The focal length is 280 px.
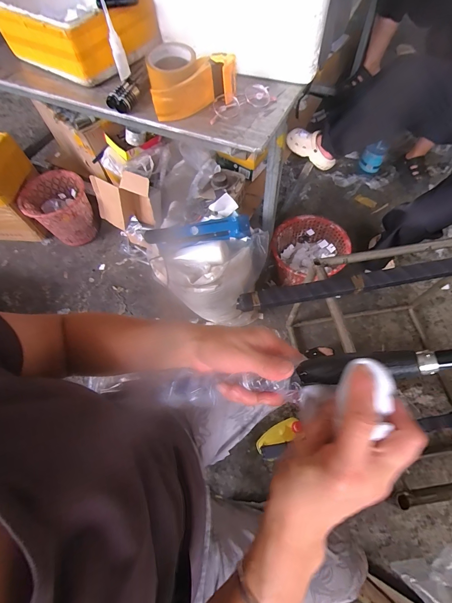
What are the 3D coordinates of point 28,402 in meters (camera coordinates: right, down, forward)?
(-0.151, 0.077, 0.216)

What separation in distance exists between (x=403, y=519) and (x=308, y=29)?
1310 mm

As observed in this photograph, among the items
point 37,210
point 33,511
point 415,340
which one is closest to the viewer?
point 33,511

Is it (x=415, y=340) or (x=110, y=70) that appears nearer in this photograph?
(x=110, y=70)

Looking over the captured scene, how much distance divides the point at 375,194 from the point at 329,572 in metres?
1.527

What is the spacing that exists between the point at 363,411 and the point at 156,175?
4.192 ft

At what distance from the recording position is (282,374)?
25.2 centimetres

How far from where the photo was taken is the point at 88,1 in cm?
70.7

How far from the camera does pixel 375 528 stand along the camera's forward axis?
906mm

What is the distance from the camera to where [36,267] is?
1353mm

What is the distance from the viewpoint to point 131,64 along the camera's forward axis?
24.47 inches

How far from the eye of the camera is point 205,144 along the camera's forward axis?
541mm

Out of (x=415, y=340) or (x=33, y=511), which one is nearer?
(x=33, y=511)

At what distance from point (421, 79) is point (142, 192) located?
3.300 feet

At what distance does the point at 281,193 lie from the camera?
1515 millimetres

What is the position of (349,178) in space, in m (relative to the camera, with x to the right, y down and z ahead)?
(0.649, -0.647, 1.484)

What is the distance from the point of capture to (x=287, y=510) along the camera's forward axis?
220 millimetres

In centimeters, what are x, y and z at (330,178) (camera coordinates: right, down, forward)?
(56.1, -66.0, 151.5)

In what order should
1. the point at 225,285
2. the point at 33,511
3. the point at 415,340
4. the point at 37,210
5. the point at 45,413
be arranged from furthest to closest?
the point at 37,210
the point at 415,340
the point at 225,285
the point at 45,413
the point at 33,511

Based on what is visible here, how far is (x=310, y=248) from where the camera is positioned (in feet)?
3.783

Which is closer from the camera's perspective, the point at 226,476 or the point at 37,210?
the point at 226,476

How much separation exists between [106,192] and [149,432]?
1.148 meters

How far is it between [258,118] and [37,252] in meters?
1.341
